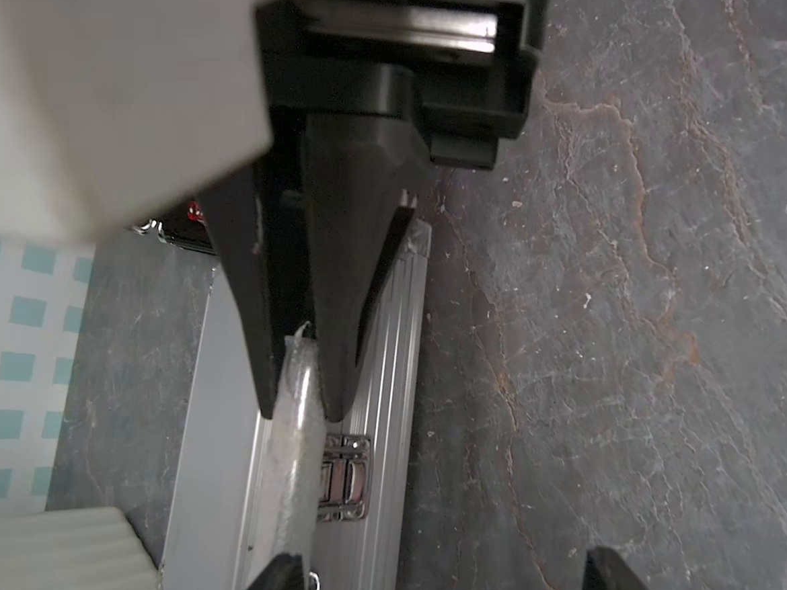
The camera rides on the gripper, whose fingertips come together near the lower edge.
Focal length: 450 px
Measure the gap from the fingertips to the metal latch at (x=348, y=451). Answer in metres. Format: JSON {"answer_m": 0.069}
